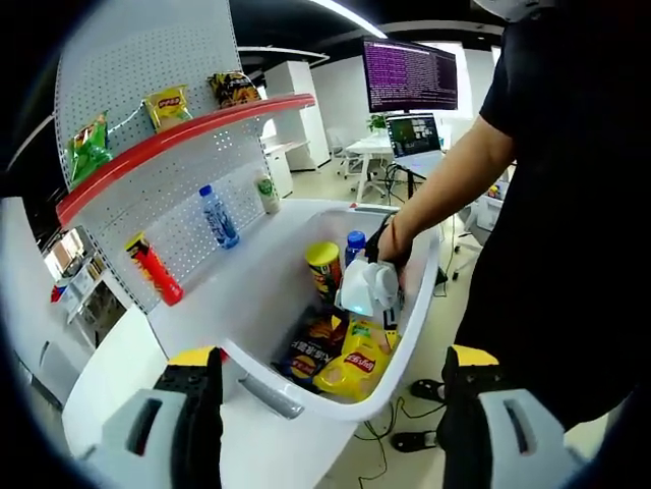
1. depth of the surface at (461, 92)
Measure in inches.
The estimated depth of the surface at (461, 92) from the camera is 109.9in.
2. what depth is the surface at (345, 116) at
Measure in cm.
Seen from the camera, the surface at (345, 116) lies at a depth of 430.3cm.
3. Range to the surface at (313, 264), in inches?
From the viewpoint of this photo, the surface at (313, 264) is 16.7in away.
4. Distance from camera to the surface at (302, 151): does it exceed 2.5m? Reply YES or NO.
YES
